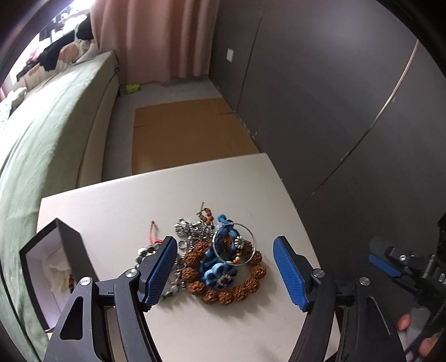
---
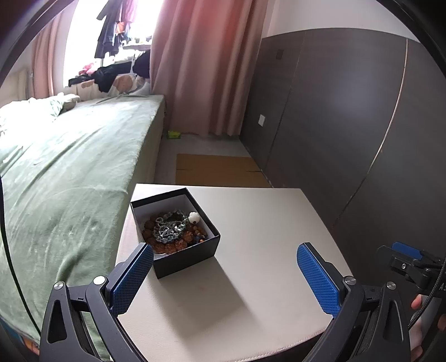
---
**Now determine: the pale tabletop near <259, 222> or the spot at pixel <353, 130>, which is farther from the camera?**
the spot at pixel <353, 130>

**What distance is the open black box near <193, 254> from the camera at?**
~22.2cm

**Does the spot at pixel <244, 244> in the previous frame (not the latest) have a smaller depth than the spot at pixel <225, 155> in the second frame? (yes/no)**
yes

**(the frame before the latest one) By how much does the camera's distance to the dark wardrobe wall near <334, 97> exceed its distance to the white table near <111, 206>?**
~18.5cm

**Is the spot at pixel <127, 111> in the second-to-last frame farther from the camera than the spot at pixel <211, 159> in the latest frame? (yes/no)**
no

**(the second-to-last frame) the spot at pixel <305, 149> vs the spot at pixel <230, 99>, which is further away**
the spot at pixel <230, 99>

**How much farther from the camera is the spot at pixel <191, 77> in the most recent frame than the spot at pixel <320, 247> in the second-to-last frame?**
63.3cm

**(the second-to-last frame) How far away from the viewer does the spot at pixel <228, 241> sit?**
~18.8cm

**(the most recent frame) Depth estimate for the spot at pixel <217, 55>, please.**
~109.5cm

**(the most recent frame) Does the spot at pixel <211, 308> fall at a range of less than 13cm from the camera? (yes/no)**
no

